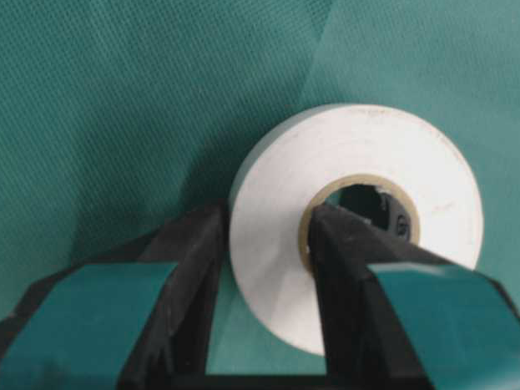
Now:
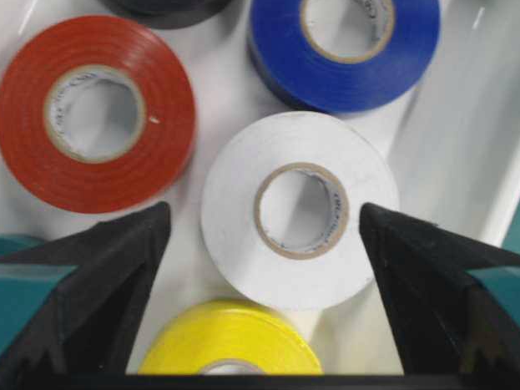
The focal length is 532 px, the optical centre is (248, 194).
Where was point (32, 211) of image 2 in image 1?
out of view
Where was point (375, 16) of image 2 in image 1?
out of view
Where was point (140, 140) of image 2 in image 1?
out of view
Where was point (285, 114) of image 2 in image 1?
moved
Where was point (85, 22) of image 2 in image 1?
out of view
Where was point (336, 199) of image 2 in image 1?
moved
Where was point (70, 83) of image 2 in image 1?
out of view
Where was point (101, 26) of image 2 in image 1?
out of view
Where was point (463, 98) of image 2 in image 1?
out of view
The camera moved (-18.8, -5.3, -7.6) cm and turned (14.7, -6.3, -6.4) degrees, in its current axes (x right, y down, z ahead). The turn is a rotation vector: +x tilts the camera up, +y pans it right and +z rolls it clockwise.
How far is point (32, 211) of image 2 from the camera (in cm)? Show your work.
Same point in image 1: out of view, so can't triangulate
Depth by eye ≈ 20.9 cm
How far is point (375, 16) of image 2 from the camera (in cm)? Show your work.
Same point in image 1: out of view, so can't triangulate
Depth by eye ≈ 20.9 cm
